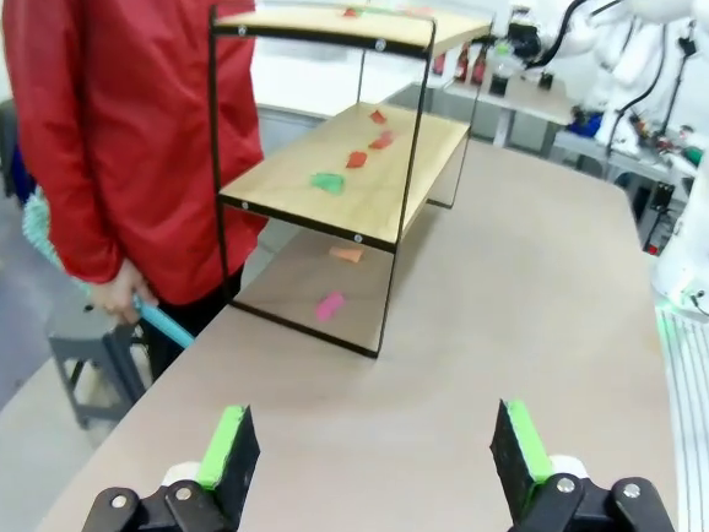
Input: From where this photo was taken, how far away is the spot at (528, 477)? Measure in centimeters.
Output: Roughly 9.5 cm from the viewpoint.
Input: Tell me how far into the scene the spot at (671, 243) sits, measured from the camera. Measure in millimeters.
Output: Approximately 852 mm.
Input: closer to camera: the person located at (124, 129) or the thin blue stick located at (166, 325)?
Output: Going with the person.
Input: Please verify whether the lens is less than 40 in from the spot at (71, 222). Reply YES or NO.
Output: YES
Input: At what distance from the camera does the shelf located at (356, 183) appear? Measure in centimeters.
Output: 49.5 cm or so.
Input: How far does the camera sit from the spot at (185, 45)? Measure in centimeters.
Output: Approximately 53.7 cm.
